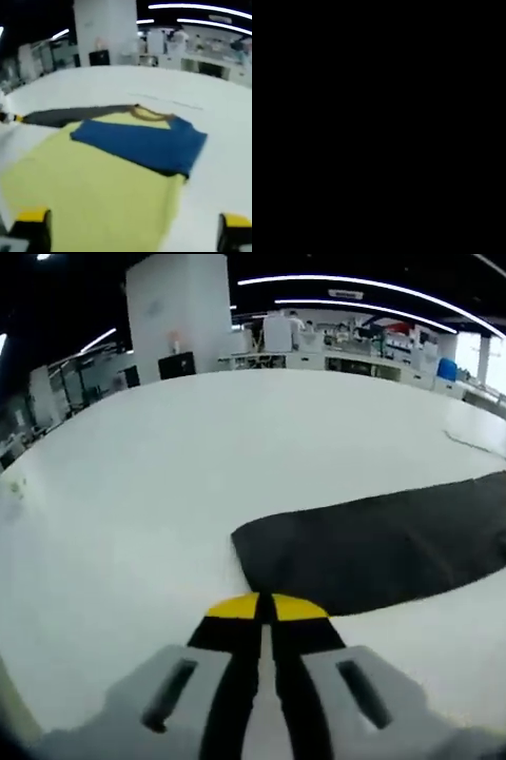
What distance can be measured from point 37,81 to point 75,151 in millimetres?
1477

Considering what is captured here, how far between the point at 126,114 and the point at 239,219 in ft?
1.250

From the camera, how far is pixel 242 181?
19.2 cm

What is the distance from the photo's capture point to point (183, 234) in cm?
14.1

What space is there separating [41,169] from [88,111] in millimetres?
255

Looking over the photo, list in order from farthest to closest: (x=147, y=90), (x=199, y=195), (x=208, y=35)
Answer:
(x=208, y=35)
(x=147, y=90)
(x=199, y=195)

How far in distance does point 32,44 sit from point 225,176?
654.1cm

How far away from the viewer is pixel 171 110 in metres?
0.441

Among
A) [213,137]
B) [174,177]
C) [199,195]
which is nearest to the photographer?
[199,195]

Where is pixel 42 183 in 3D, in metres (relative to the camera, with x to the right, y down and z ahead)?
(-0.163, 0.107, 0.236)

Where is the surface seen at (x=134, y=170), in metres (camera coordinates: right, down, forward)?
(0.015, 0.079, 0.251)

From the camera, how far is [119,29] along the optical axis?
8.420 feet

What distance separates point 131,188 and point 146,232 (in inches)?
3.05

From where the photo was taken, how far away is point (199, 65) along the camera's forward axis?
107.67 inches

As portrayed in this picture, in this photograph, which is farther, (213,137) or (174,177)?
(213,137)

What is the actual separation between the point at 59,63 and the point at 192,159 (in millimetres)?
6316

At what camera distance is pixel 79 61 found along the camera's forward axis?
320.2cm

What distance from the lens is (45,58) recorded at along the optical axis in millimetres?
4882

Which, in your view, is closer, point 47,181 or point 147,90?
point 47,181

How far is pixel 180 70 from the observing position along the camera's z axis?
217.9 centimetres

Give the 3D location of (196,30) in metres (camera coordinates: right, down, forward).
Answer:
(2.889, -4.180, 4.793)

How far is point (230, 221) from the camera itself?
6.7 cm

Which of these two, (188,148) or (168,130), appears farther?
(168,130)
